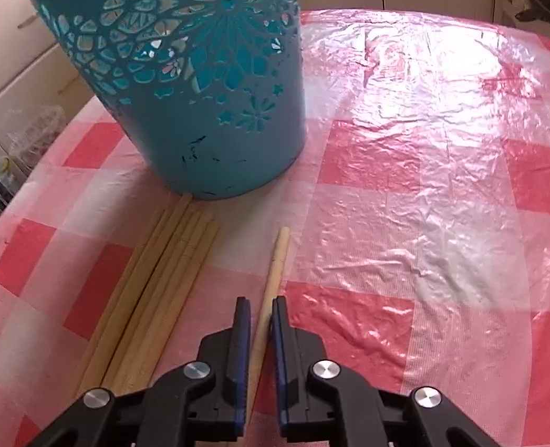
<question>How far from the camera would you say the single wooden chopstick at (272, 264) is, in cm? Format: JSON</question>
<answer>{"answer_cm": 13.3}</answer>
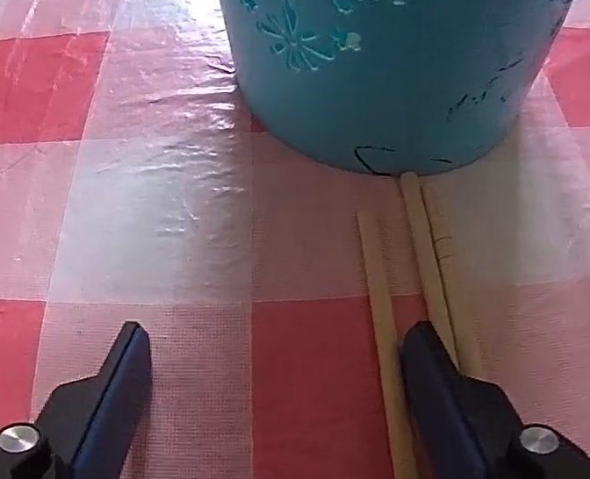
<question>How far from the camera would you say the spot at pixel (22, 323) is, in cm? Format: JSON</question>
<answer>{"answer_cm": 13.1}</answer>
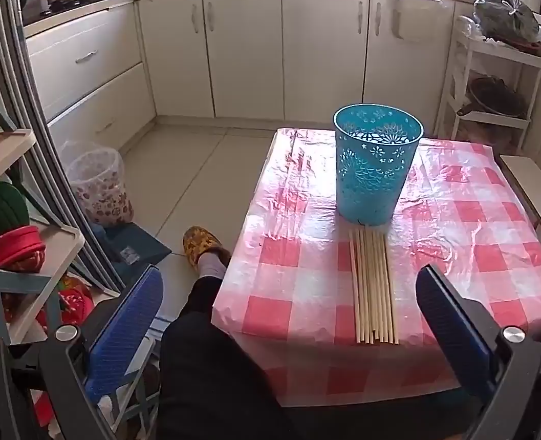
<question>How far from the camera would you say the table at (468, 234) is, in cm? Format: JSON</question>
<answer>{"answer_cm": 45.6}</answer>
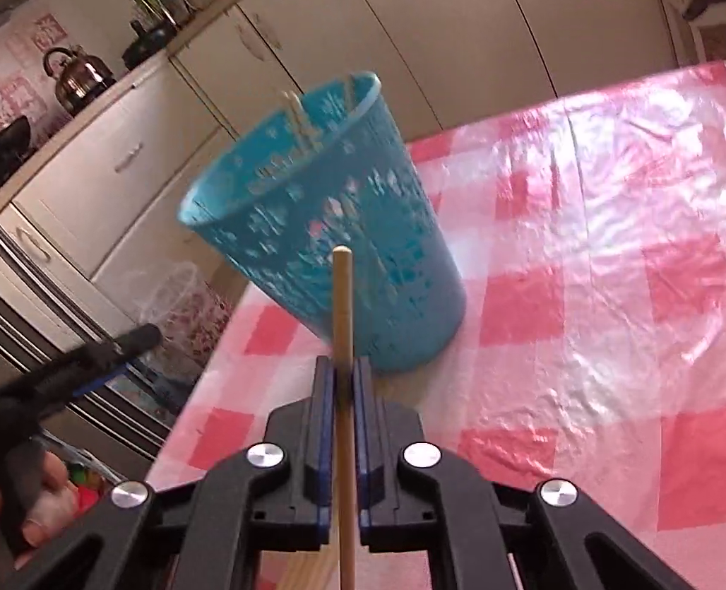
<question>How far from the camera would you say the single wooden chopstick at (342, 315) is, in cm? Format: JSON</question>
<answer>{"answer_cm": 11.7}</answer>
